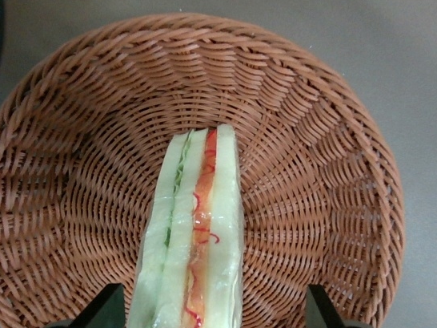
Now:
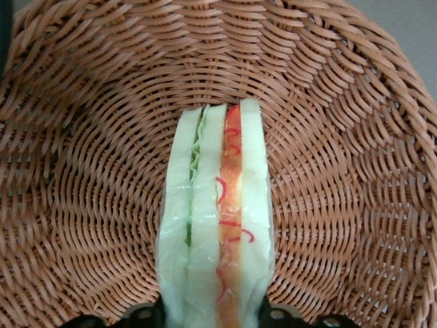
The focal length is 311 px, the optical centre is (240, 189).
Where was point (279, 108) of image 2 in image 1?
[254, 129]
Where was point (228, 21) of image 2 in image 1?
[207, 62]
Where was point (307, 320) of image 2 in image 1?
[288, 309]
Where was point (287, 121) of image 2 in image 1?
[261, 140]
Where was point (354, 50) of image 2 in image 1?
[308, 84]
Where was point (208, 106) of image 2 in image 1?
[193, 130]
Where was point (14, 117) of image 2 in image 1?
[33, 146]
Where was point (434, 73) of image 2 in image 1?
[386, 94]
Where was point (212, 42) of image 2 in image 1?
[195, 77]
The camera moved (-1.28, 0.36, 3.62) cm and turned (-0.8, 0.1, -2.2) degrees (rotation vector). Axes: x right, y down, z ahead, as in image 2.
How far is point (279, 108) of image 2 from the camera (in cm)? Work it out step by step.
Match in image 1: (254, 129)
Lens distortion: small
With the camera's turn undone = (254, 129) rotated by (0.8, -0.1, 2.2) degrees = (256, 125)
Shift in x = 256 − 279 = -23 px
Pixels from centre = 256 − 240 = 16 px
Depth = (focal length × move right − pixels from centre × move ahead) ÷ shift = (311 × (-1.28) − 16 × 3.62) ÷ (-23) = (-398.08 − 57.92) ÷ (-23) = -456 ÷ (-23) = 19.8 cm
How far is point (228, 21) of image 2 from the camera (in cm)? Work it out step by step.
Match in image 1: (207, 62)
Lens distortion: small
With the camera's turn undone = (207, 62) rotated by (0.8, -0.1, 2.2) degrees = (211, 56)
Shift in y = 56 − 21 = 35 px
Pixels from centre = 56 − 189 = -133 px
Depth = (focal length × move down − pixels from centre × move ahead) ÷ shift = (311 × 0.36 − (-133) × 3.62) ÷ 35 = (111.96 − (-481.46)) ÷ 35 = 593.42 ÷ 35 = 17.0 cm
